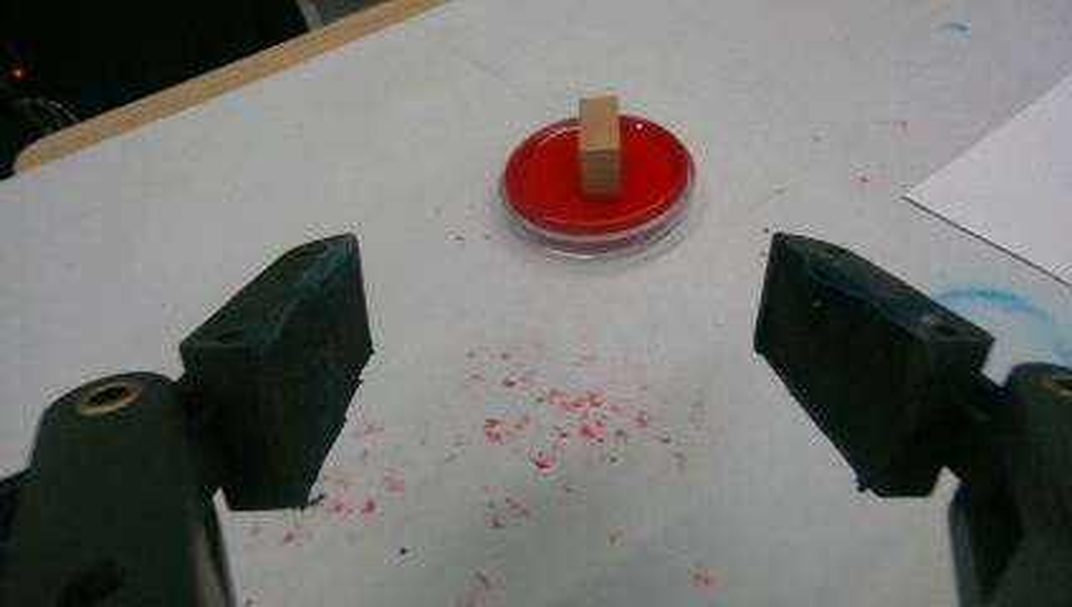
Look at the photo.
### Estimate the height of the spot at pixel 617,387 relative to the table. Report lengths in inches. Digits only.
0

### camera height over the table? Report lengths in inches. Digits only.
6

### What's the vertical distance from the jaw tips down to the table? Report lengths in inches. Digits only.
3

